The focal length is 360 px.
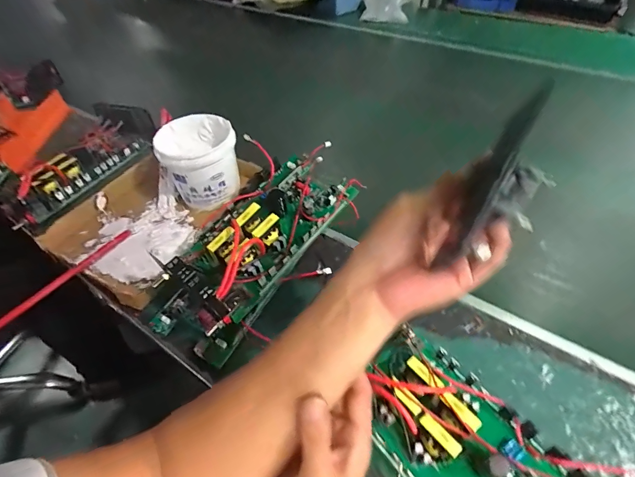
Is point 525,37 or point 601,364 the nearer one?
point 601,364

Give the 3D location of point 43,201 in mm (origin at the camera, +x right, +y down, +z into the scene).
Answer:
(-492, -67, 653)

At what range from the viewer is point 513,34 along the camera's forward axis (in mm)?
1041

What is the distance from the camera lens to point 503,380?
0.417m

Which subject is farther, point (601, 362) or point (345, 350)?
point (601, 362)

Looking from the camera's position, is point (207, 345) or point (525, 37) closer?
point (207, 345)

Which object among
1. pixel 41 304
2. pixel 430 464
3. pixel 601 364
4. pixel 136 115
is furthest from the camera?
pixel 41 304

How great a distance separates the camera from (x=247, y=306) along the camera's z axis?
454 mm

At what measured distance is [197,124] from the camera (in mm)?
613

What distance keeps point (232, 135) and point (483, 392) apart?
19.53 inches

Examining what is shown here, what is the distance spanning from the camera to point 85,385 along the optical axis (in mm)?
1135

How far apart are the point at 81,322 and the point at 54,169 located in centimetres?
48.1

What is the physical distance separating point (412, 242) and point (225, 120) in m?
0.460

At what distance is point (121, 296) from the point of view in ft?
1.667

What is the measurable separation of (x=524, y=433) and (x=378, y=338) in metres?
0.239

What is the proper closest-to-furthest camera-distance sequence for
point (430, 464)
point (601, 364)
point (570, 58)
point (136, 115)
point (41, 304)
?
point (430, 464), point (601, 364), point (136, 115), point (41, 304), point (570, 58)

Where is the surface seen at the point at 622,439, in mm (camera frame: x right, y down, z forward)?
(312, 205, 374)

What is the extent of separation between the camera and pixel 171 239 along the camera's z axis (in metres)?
0.590

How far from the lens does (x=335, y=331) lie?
0.853ft

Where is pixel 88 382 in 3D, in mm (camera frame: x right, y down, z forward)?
(-708, 445, 1130)

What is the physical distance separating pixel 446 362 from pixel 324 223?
0.233 metres

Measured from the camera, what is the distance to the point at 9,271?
799 mm

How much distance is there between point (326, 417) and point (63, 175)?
67.4 centimetres
